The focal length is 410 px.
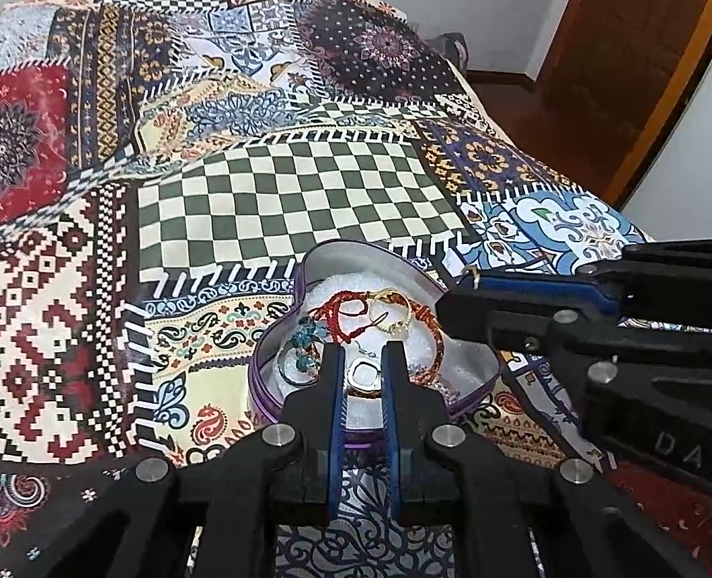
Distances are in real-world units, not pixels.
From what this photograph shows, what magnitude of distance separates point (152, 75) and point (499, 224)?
1.359 ft

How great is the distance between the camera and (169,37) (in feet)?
1.365

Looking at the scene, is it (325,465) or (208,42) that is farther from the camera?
(208,42)

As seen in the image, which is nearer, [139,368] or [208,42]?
[139,368]

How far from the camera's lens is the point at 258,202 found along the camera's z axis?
23.7 cm

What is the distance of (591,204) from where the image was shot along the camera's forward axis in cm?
32.0

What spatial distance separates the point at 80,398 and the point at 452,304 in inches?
6.70

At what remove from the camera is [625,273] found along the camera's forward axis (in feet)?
0.395

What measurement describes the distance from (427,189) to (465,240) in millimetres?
52

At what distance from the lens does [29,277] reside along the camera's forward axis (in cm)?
17.1

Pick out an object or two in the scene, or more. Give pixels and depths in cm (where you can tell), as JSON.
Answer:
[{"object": "heart-shaped tin", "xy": [473, 363], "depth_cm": 16.6}, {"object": "quilt", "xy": [298, 195], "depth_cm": 25.0}, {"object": "silver ring", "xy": [364, 375]}]

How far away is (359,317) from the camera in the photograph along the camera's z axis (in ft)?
0.597

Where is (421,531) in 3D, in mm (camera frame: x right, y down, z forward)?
(24, 93, 136)

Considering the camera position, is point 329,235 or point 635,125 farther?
point 635,125

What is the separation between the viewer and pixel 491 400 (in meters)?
0.189

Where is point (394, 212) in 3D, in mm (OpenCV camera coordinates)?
(25, -49, 262)

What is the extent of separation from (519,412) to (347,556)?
107 mm

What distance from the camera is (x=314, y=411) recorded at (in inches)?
3.55
